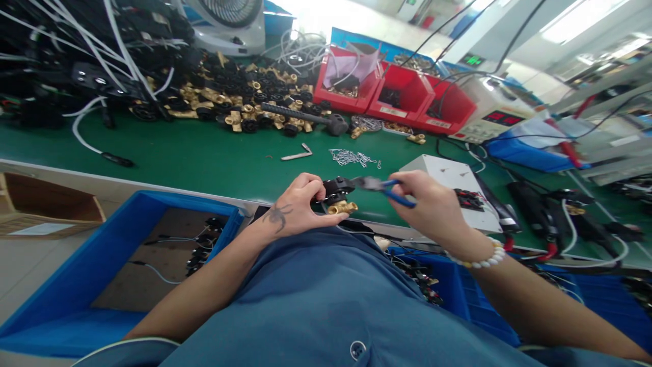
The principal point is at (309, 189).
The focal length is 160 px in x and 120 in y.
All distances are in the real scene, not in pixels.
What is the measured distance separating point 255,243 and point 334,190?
0.144 metres

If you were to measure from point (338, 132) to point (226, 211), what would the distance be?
2.206 feet

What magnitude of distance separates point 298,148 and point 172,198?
68.9 centimetres

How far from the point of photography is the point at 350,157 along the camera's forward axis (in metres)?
0.394

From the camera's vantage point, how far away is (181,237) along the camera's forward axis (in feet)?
2.662

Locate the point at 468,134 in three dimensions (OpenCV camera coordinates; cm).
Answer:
(51.4, -23.7, 52.2)

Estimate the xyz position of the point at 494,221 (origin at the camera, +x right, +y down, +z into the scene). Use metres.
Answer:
(0.324, 0.074, 0.283)

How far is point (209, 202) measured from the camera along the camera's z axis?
0.710m

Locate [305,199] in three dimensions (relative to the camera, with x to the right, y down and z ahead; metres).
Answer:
(-0.006, 0.018, 0.214)

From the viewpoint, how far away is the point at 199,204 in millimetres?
709

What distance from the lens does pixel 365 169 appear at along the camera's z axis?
38.5 cm

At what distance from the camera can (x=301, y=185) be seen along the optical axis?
9.10 inches

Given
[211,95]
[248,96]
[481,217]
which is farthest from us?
[248,96]

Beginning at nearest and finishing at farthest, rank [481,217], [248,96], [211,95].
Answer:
[481,217] → [211,95] → [248,96]

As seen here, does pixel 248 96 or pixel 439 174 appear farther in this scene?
pixel 248 96

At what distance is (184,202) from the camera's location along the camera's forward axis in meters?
0.700

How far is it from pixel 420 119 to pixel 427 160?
10.16 inches

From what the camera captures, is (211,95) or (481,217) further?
(211,95)

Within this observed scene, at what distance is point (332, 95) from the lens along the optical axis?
0.431 m

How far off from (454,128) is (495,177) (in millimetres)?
227

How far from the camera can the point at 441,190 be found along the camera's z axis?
0.180m

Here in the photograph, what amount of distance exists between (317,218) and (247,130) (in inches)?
12.10
